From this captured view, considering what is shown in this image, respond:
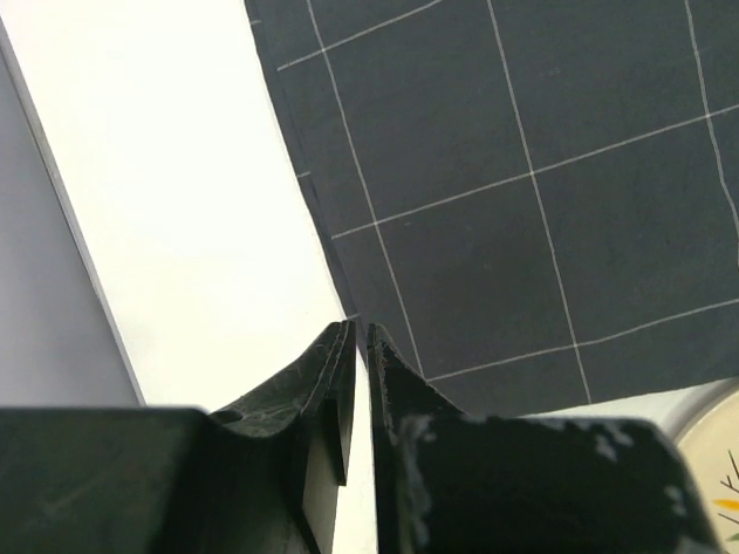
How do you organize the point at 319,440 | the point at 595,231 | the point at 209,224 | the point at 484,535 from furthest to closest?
the point at 209,224 → the point at 595,231 → the point at 319,440 → the point at 484,535

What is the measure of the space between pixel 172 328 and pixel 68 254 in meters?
0.11

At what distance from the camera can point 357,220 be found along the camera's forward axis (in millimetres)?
266

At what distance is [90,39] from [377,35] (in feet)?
0.61

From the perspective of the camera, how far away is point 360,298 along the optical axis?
27.4 centimetres

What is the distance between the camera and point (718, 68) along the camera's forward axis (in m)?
0.22

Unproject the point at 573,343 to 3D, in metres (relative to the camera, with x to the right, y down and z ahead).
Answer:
(0.113, 0.037, 0.251)

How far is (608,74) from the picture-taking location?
22.7 cm

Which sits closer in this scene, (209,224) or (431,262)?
(431,262)

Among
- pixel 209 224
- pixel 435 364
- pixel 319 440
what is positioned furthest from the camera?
pixel 209 224

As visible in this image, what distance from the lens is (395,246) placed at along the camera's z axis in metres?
0.26

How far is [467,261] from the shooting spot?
25.6 centimetres

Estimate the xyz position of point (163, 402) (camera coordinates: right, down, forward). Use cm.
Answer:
(-14.6, 8.9, 32.4)

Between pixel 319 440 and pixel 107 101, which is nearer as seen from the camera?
pixel 319 440

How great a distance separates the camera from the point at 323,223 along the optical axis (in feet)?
0.89

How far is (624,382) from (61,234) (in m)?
0.40

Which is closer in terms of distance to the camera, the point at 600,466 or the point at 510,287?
the point at 600,466

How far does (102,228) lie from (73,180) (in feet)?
0.12

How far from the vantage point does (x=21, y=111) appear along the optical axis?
0.34 metres

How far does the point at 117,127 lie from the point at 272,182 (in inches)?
4.41

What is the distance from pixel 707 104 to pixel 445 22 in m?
0.14

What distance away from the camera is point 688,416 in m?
0.25

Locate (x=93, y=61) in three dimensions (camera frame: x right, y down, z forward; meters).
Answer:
(-0.176, -0.137, 0.290)
